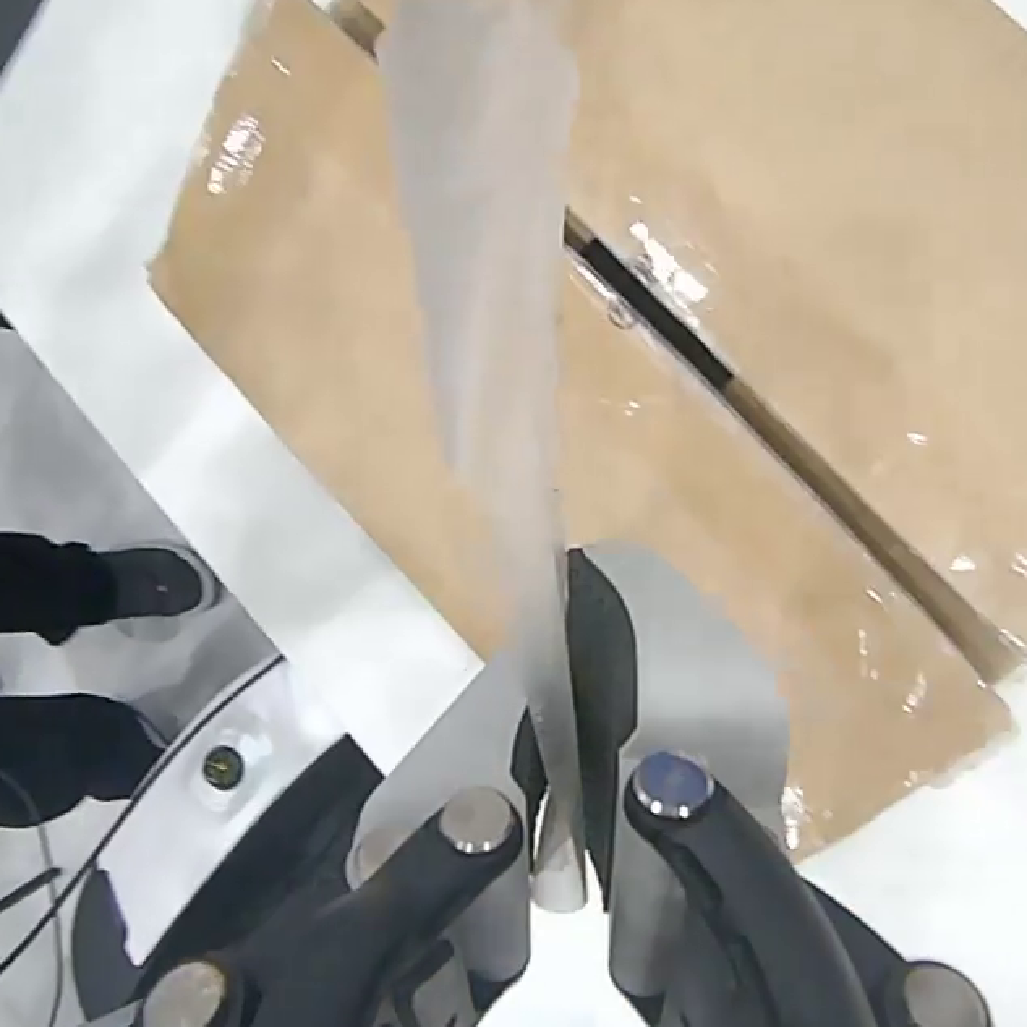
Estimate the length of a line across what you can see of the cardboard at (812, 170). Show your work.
Real size ≈ 12.0 cm
Opposite edges: (673, 304), (989, 2)
Size in pixels = √((989 - 673)² + (304 - 2)²) = 437 px
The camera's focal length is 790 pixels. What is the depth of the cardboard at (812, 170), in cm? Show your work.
Depth = focal length × real size / size in pixels = 790 × 12.0 / 437 = 21.7 cm
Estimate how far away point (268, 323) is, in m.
0.28
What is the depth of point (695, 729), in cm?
9.5
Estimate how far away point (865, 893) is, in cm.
40.9
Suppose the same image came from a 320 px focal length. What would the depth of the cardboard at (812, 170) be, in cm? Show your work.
Depth = focal length × real size / size in pixels = 320 × 12.0 / 437 = 8.8 cm
